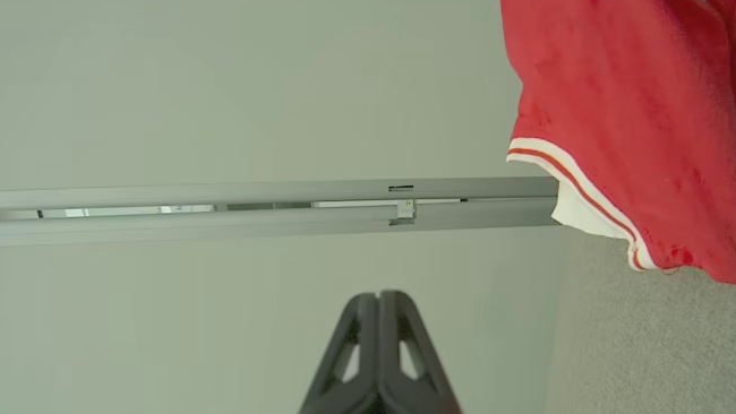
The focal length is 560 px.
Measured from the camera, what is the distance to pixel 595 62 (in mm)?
219

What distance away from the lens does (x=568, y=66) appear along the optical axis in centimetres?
23.3

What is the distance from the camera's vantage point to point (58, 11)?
660 mm

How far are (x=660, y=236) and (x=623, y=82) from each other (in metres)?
0.060

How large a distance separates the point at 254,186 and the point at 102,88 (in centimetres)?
21.4

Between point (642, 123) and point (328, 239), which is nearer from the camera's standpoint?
point (642, 123)

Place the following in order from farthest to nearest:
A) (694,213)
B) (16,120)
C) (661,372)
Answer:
1. (16,120)
2. (661,372)
3. (694,213)

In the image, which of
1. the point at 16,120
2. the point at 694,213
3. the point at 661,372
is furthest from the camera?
the point at 16,120

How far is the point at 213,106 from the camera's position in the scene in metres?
0.703

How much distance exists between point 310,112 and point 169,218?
0.233m

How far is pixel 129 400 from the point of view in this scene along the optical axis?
81.0 centimetres

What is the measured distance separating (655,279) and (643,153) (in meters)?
0.075

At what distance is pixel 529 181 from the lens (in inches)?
29.38

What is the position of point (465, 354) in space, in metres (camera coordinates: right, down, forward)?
(0.149, 0.224, 0.831)

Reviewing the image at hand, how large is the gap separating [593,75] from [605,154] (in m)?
0.032

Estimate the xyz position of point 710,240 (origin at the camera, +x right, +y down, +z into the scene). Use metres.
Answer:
(0.122, 0.012, 0.198)

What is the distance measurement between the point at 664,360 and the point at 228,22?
0.597 m

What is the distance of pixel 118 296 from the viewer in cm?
76.1

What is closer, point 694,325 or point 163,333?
point 694,325

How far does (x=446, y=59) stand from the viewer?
0.706m

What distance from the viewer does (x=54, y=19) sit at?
0.661 meters

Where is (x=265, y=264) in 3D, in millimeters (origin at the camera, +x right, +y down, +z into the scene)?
(-141, 80, 767)

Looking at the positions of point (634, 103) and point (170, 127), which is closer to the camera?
point (634, 103)
